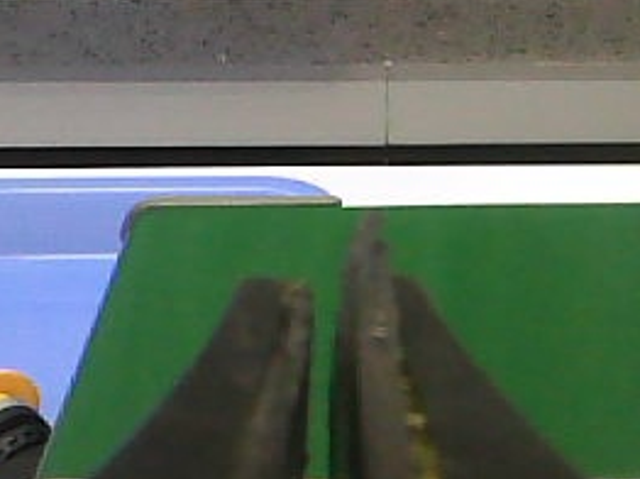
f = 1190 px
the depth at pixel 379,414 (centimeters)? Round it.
9 cm
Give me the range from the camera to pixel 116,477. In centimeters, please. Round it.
8 cm
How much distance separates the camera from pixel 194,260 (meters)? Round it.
0.42 m
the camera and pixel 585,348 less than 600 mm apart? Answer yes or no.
yes
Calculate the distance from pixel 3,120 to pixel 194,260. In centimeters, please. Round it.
26 cm
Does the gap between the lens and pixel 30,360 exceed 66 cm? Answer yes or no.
no
